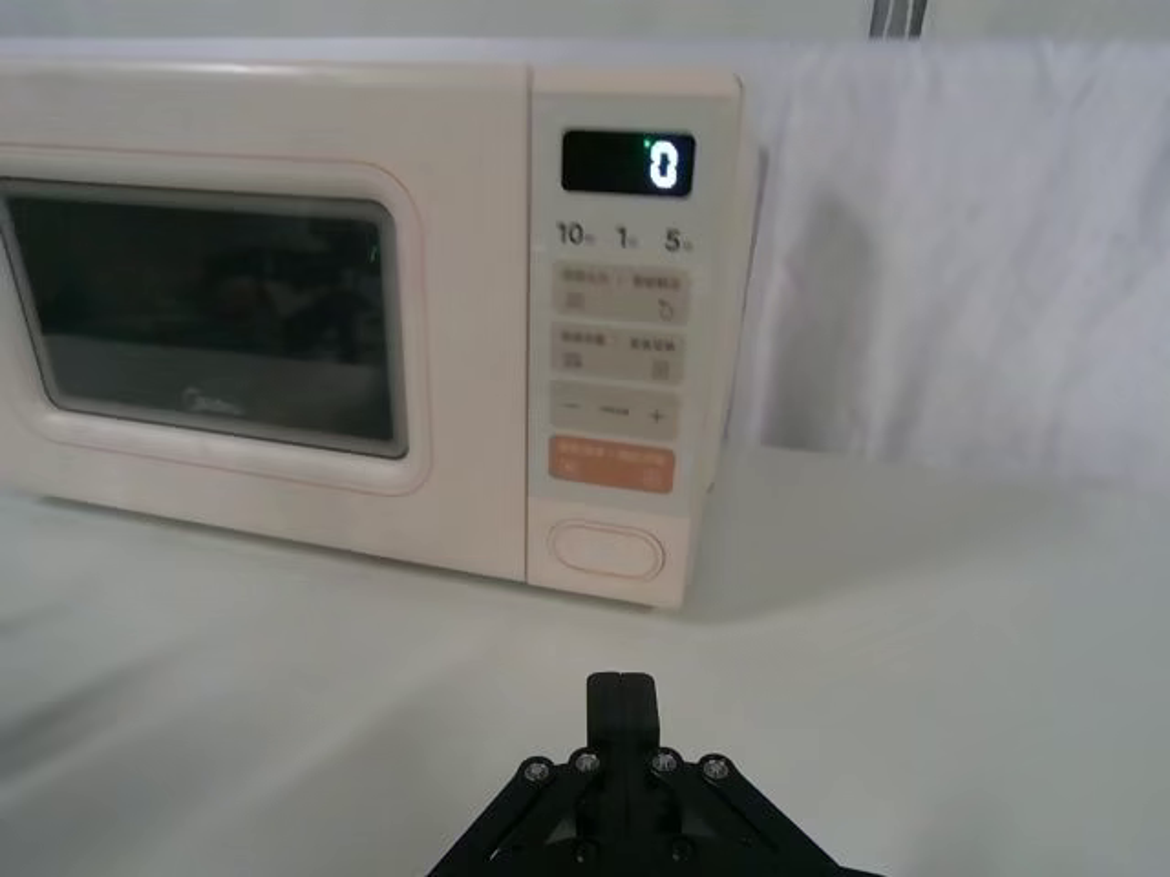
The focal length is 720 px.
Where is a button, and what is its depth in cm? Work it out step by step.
Pixel: (607, 547)
Edges: (547, 542), (665, 557)
Apparent size = sqrt((665 - 547)^2 + (557 - 542)^2) = 119 px
Actual size: about 5.7 cm
Depth = focal length * actual size / apparent size = 720 * 5.7 / 119 = 34.5 cm
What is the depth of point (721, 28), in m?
0.70
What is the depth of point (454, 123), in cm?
28.4
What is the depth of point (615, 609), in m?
0.37
